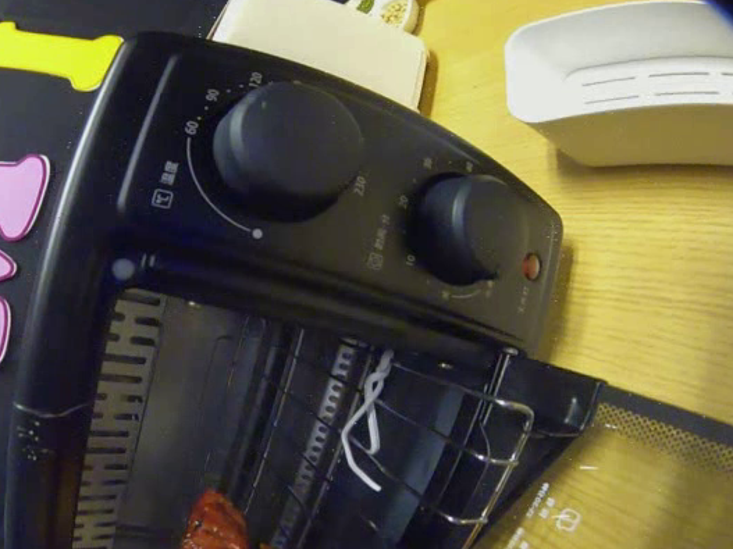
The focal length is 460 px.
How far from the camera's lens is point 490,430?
143 mm

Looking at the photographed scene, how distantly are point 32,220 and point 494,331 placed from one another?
678mm

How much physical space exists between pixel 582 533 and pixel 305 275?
0.488 ft

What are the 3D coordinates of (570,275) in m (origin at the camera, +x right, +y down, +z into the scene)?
(0.094, -0.004, 0.192)

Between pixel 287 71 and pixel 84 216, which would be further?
pixel 287 71

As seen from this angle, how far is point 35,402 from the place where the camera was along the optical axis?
0.073 meters

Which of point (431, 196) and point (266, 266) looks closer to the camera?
point (266, 266)

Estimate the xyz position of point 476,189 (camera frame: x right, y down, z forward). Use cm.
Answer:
(3.1, -2.7, 11.9)

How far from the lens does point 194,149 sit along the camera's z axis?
92 mm

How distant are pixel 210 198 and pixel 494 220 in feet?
0.242

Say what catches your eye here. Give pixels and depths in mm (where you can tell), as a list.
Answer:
- black toaster oven [288,264]: 102 mm
- wire rack [427,462]
- cream box [321,38]: 267 mm
- wooden table [704,293]

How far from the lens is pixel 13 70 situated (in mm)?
560

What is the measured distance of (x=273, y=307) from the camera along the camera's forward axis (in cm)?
10.5

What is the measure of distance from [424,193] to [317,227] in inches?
1.40

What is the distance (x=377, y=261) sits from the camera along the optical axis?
11.5cm

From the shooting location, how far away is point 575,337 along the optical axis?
0.587ft

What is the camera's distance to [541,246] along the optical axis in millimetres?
153

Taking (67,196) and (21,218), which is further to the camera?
(21,218)
